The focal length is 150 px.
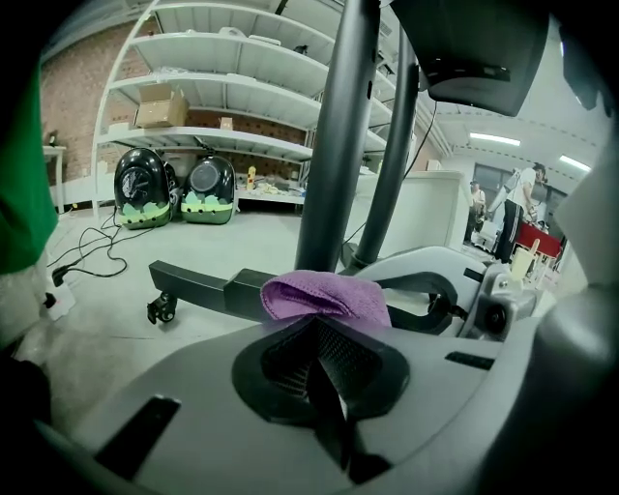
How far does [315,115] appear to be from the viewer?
110.0 centimetres

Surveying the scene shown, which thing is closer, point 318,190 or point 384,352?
point 384,352

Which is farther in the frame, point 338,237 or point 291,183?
point 291,183

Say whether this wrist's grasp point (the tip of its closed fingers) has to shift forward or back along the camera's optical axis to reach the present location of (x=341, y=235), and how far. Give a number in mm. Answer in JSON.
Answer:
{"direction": "forward", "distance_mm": 35}

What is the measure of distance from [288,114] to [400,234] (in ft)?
5.000

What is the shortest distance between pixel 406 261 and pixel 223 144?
156.0 centimetres

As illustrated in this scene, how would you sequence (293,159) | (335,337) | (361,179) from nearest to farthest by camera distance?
(335,337) < (361,179) < (293,159)

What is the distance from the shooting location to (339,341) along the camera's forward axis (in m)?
0.077

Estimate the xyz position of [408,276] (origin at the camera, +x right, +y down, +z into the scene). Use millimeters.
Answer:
(74, 25, 98)

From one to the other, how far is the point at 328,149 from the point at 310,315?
136 millimetres

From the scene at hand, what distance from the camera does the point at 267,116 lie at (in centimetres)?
122.1

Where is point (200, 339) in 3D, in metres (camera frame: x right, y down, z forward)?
(-0.198, 0.170, 0.195)

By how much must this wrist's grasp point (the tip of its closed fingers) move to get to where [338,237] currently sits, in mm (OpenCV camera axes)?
(18, -61, 33)

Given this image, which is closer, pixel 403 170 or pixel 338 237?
pixel 338 237

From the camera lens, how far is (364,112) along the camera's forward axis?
99 mm

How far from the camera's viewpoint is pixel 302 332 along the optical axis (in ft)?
0.285

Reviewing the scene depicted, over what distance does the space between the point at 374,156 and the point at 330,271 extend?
2347mm

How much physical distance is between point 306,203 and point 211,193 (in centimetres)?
77.7

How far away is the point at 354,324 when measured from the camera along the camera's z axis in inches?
3.45

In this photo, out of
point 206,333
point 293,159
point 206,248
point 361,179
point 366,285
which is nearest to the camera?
point 366,285

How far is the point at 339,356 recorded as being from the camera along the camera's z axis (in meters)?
0.076

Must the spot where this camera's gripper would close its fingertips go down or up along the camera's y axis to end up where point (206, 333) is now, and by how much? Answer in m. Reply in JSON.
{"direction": "down", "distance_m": 0.111}

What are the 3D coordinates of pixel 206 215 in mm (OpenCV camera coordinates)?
(-568, -160, 683)

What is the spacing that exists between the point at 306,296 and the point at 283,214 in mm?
1338

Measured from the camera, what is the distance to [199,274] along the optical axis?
19.4 cm

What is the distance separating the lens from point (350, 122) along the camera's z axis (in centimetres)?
10.1

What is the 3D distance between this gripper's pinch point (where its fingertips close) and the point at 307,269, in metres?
0.052
